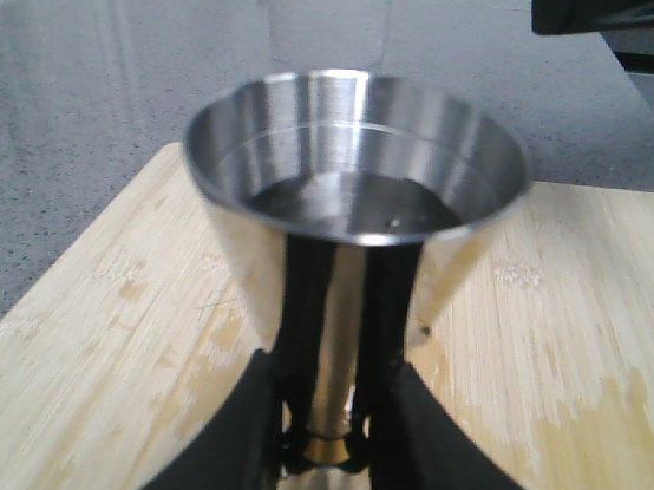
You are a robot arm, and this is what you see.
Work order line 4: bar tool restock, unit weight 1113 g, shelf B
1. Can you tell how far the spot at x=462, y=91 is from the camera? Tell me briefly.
Depth: 46.1 centimetres.
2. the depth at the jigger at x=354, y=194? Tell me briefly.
Estimated at 10.3 centimetres.
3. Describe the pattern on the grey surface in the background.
It is covered in fine, lighter and darker speckles.
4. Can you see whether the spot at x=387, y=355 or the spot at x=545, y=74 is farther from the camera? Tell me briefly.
The spot at x=545, y=74 sits farther back.
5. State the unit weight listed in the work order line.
1113 g
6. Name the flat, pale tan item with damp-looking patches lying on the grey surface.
a wooden board
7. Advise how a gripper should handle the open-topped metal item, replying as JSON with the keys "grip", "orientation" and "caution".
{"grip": "hold it firmly but gently around the narrow lower part", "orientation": "keep the open rim facing up", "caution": "the smooth polished surface may slip, so move slowly and avoid tipping it"}
